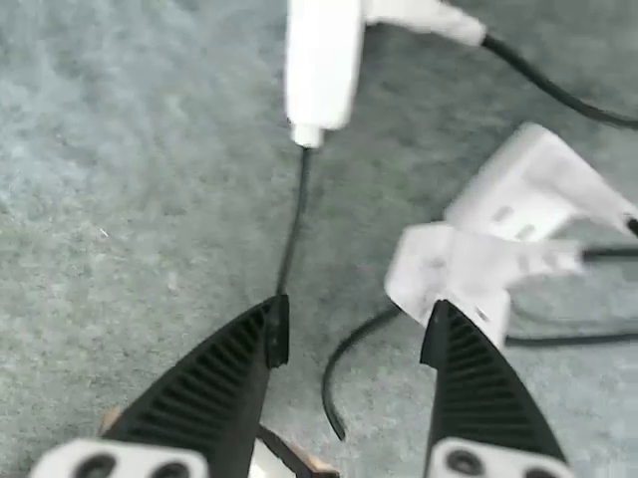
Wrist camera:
Would you say the spot at pixel 488,35 lies more than 8 centimeters from where the camera is?

yep

Can you tell how far the spot at pixel 441,245 is from the camera? Answer in cm.

17.6

Tell me how far into the scene the spot at pixel 510,233 sits, measured from the camera. Answer in cm.

16.7

Estimate the distance between the camera and the spot at pixel 518,409. Answer in cm.

8.7

Let me know whether the spot at pixel 253,214 is farther from the camera than 12 centimeters.

yep

What distance is there between the spot at pixel 289,390 and the spot at pixel 518,409? Answer in cm.

15.2

How much distance lies between the spot at pixel 510,233 and the spot at pixel 441,245, point to point? Answer in cm.

2.6

How far is the spot at pixel 253,214 from the spot at pixel 488,35? Answer in cm.

10.9

